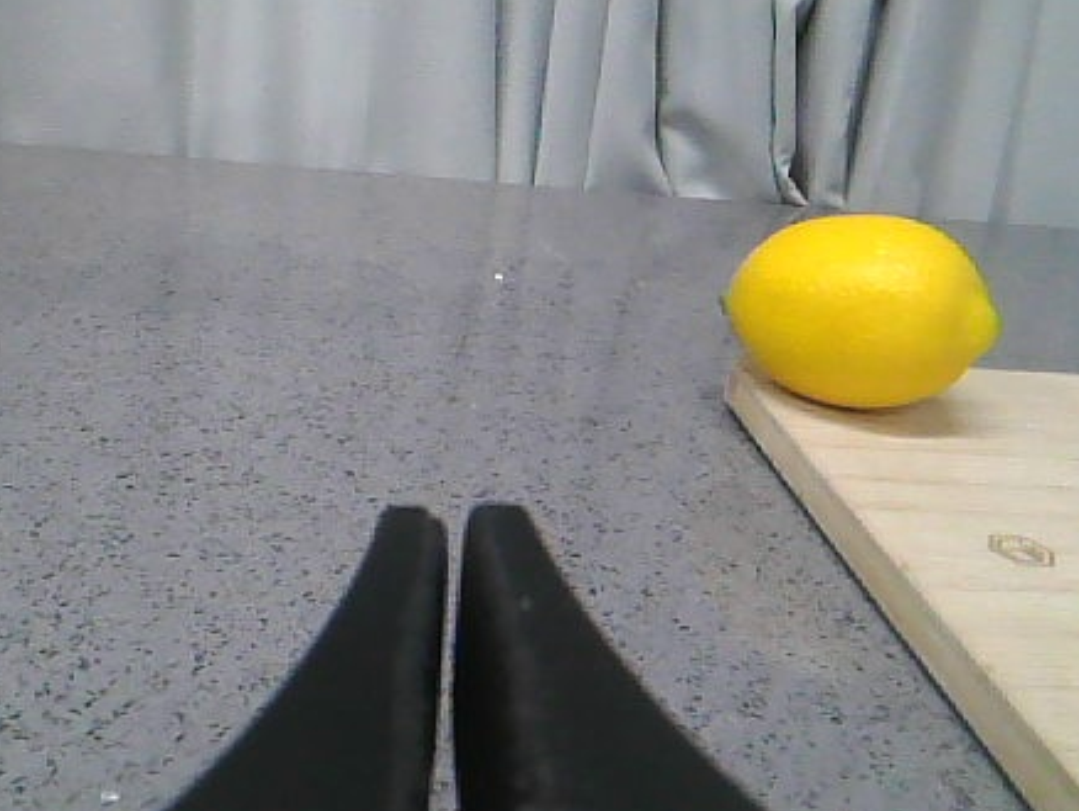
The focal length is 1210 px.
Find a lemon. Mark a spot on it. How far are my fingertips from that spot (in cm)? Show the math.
Where the fingertips would meet: at (453, 592), depth ≈ 11.6 cm
Lemon: at (863, 309), depth ≈ 39.5 cm
Ahead = object depth - fingertip depth = 39.5 - 11.6 = 27.9 cm
Right of the fingertips ≈ 13.2 cm
Down from the fingertips ≈ -1.3 cm
Straight-line distance = √(ahead² + right² + down²) = √(27.9² + 13.2² + (-1.3)²) = 30.9 cm
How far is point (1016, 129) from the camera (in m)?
0.84
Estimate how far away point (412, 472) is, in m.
0.39
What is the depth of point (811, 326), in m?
0.41
